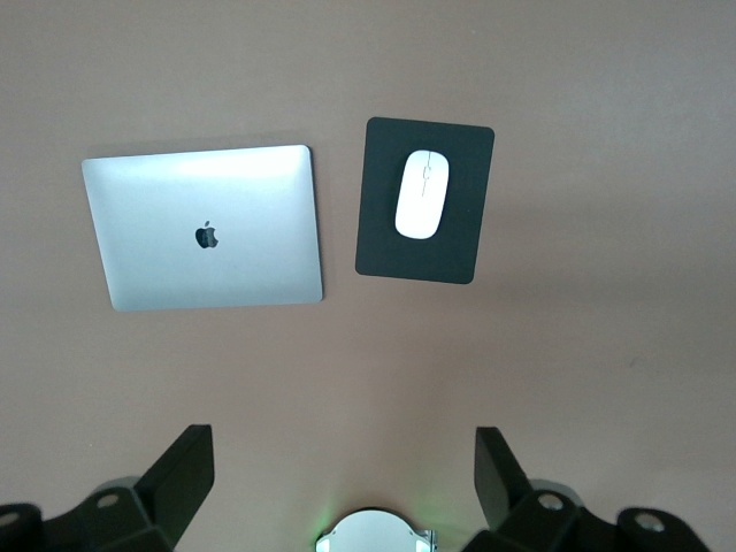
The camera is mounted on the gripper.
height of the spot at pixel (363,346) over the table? 0.0cm.
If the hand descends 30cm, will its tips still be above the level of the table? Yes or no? Yes.
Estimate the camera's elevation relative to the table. 60.4cm.
